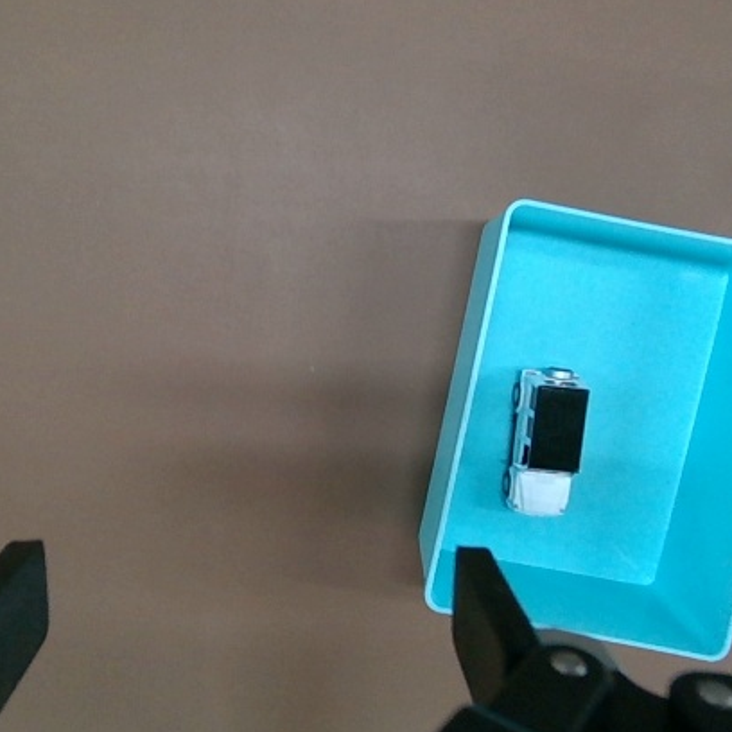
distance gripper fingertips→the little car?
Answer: 44 cm
